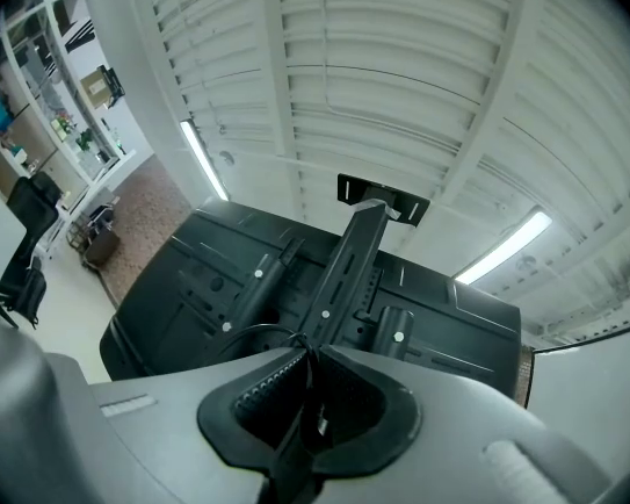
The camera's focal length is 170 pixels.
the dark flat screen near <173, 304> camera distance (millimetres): 375
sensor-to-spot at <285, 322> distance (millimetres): 268
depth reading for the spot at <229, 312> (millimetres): 234
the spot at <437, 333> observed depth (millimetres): 312
